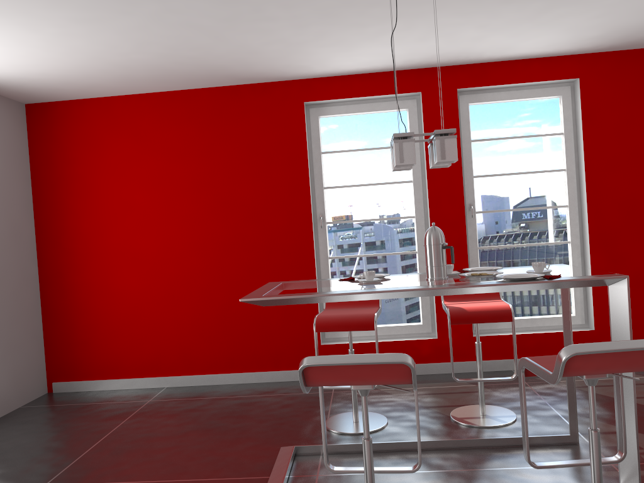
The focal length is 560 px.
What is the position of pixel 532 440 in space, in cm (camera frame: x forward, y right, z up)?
(313, 118, -112)

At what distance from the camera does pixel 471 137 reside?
4.83 metres

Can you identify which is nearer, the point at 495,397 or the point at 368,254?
the point at 495,397

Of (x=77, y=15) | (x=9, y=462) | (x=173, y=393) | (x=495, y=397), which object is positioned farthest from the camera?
(x=173, y=393)

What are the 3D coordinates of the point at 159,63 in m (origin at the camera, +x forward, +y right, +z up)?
(4.11, -1.20, 1.31)

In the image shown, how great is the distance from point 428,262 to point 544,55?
2765 mm

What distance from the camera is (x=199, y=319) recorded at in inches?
193

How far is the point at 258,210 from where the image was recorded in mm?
4852

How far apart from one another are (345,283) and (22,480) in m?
2.14

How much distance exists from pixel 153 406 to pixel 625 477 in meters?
3.29

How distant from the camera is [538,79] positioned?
4654mm

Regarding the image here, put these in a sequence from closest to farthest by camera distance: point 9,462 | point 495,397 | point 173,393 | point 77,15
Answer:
point 77,15 < point 9,462 < point 495,397 < point 173,393

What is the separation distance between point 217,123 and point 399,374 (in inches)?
138

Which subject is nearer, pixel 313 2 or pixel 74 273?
pixel 313 2

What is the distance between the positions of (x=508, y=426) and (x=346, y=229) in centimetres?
215

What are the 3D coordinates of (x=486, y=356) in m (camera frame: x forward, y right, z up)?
(4.74, 1.40, -0.98)

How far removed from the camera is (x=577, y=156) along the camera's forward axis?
477cm

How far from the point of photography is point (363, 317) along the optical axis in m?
3.49

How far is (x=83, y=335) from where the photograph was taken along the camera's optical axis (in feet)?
16.4

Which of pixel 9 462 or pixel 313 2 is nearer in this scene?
pixel 313 2

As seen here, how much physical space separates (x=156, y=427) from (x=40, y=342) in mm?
1785

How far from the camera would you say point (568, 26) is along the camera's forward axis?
12.9 feet

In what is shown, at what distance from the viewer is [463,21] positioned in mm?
3689
